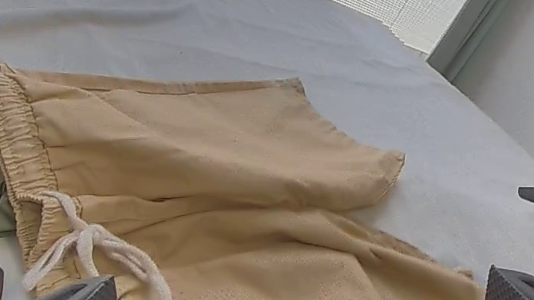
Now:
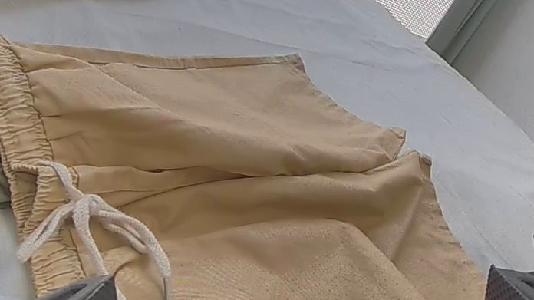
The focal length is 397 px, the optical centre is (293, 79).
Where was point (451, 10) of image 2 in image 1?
[453, 26]
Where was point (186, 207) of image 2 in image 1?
[186, 235]
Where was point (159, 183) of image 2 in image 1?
[160, 212]
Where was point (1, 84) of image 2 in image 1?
[6, 115]
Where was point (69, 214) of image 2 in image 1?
[73, 244]
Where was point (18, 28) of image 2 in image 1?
[22, 53]
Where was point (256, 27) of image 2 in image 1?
[258, 48]
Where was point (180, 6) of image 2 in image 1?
[183, 28]
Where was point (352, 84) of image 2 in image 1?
[353, 106]
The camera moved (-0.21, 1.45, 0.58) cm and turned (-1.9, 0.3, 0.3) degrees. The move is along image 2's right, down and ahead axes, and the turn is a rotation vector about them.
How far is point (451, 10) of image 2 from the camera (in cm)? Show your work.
Match in image 1: (453, 26)
Lens distortion: too large to triangulate
Depth ≈ 205.0 cm
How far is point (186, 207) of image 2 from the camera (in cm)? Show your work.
Match in image 1: (186, 235)
Lens distortion: too large to triangulate
Depth ≈ 28.5 cm
